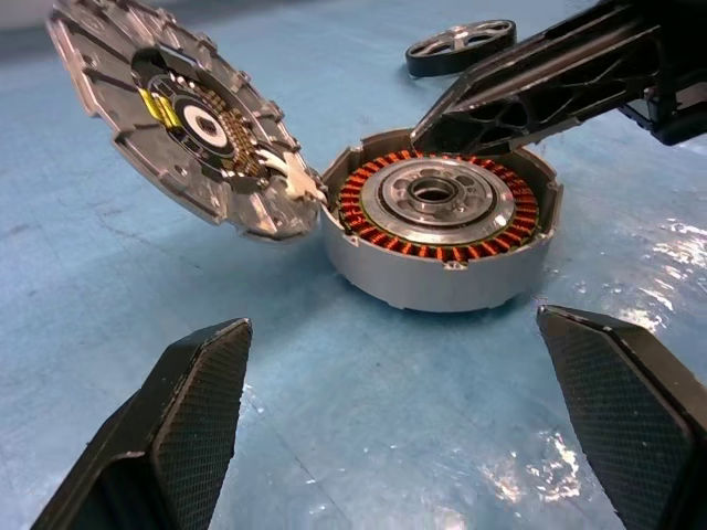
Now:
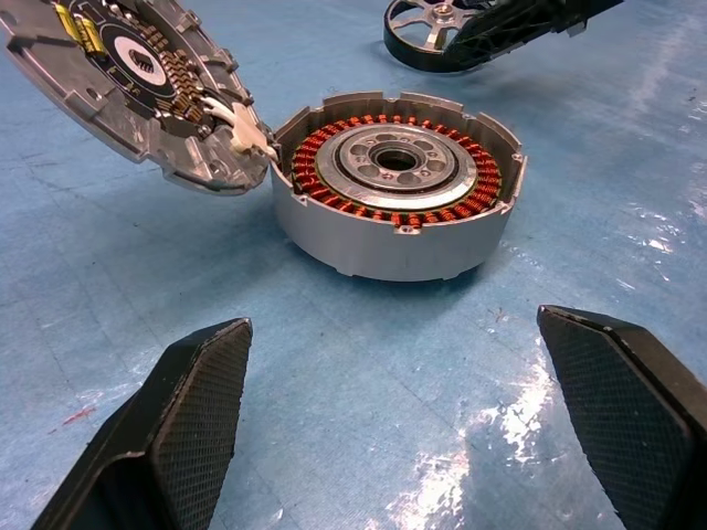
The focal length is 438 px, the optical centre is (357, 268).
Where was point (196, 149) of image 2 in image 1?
[260, 204]
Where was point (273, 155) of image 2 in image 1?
[322, 198]
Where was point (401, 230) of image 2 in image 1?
[448, 266]
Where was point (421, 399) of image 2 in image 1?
[476, 424]
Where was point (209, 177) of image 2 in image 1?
[274, 230]
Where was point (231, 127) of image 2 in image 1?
[285, 177]
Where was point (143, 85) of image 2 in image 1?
[210, 149]
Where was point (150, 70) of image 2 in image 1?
[214, 133]
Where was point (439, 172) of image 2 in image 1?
[478, 207]
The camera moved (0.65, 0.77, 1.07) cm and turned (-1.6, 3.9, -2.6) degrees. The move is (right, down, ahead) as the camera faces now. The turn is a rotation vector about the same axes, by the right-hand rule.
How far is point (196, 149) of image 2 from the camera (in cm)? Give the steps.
Same point in image 1: (260, 204)
Lens distortion: small
Without the rotation = (260, 204) rotated by (1.6, -3.9, 2.6) degrees = (231, 185)
Parallax in y = 185 - 149 = 36 px
Pixels from centre = 185 - 268 = -83 px
Depth = (focal length * move down - pixels from centre * move ahead) / parallax = (438 * 0.77 - (-83) * 1.07) / 36 = (337.26 - (-88.81)) / 36 = 426.07 / 36 = 11.8 cm
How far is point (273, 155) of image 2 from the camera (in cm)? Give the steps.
Same point in image 1: (322, 198)
Lens distortion: small
Without the rotation = (322, 198) rotated by (1.6, -3.9, 2.6) degrees = (295, 183)
Parallax in y = 183 - 155 = 28 px
Pixels from centre = 183 - 268 = -85 px
Depth = (focal length * move down - pixels from centre * move ahead) / parallax = (438 * 0.77 - (-85) * 1.07) / 28 = (337.26 - (-90.95)) / 28 = 428.21 / 28 = 15.3 cm
